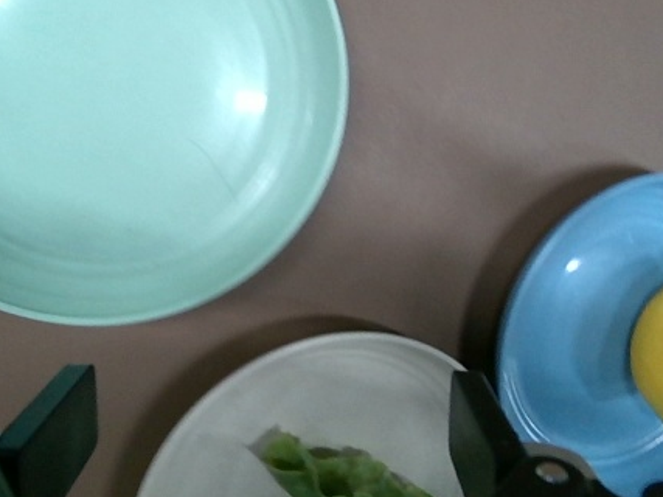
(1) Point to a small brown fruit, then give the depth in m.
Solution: No small brown fruit in this image
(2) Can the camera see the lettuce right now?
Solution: Yes
